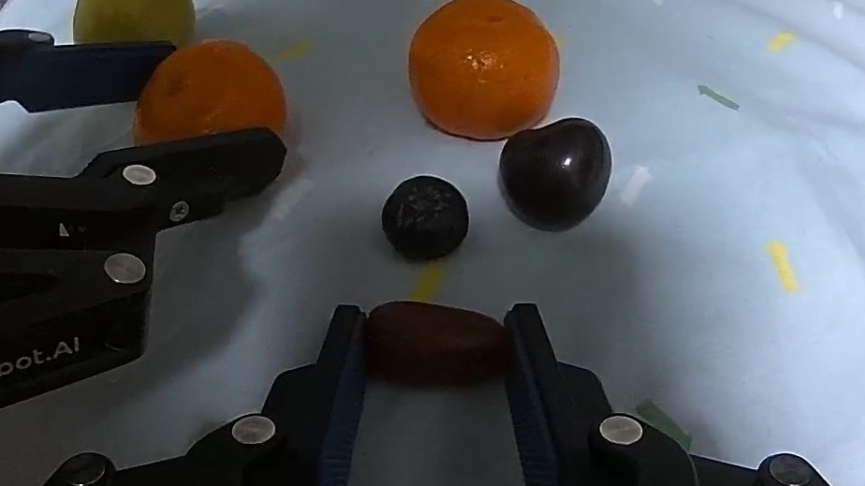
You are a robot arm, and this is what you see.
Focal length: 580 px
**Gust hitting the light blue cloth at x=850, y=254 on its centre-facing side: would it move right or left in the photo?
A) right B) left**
A

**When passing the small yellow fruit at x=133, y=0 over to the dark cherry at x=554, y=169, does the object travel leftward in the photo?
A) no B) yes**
A

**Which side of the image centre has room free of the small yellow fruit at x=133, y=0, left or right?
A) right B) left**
A

